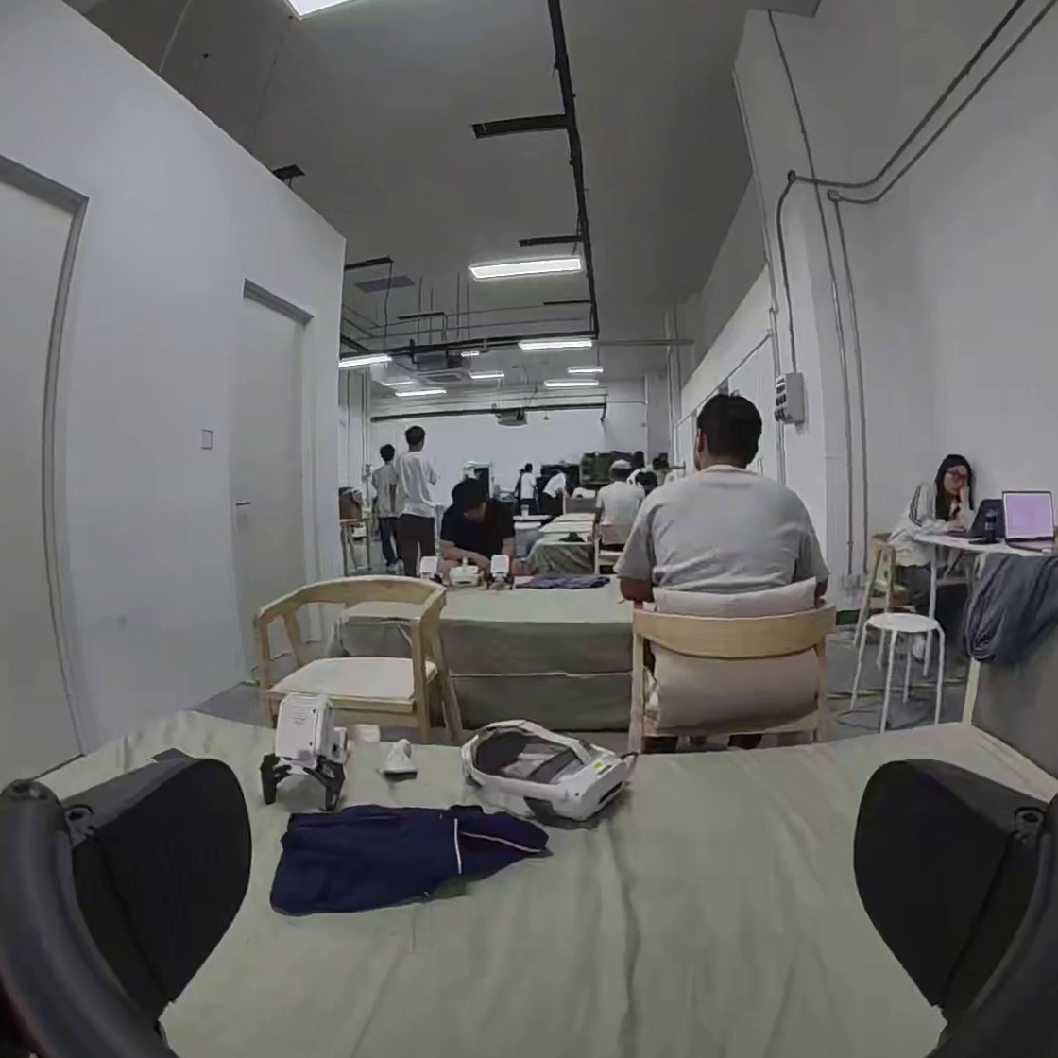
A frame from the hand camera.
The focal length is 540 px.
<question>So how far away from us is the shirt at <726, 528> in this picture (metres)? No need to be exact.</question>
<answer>1.31</answer>
